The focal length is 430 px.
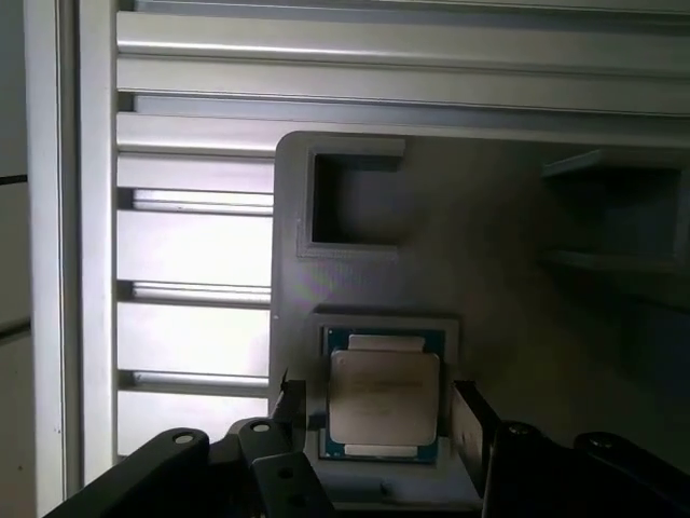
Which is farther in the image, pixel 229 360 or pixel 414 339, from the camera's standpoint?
pixel 229 360

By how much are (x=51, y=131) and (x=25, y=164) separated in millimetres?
26

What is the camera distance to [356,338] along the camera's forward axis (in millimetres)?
163

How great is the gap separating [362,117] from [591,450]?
5.43 inches

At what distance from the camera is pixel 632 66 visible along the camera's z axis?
17.1 centimetres

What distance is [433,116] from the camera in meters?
0.17

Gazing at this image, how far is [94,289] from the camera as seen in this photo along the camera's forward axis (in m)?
0.18

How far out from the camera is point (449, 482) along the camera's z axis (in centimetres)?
18.2

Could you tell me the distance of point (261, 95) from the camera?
173 millimetres

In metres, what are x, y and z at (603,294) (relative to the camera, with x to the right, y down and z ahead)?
(0.106, 0.012, 0.174)

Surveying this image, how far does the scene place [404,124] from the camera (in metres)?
0.17

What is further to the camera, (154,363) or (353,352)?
(154,363)

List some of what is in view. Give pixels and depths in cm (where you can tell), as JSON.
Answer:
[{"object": "cpu", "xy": [384, 397], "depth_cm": 16.3}, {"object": "empty square pocket", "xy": [354, 199], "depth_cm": 17.1}, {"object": "grey tray", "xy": [356, 162]}]

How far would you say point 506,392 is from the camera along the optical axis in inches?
7.01

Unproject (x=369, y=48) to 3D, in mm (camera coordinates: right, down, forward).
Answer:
(9, -87, 171)

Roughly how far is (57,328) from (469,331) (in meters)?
0.17

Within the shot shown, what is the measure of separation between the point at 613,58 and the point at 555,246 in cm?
7.9
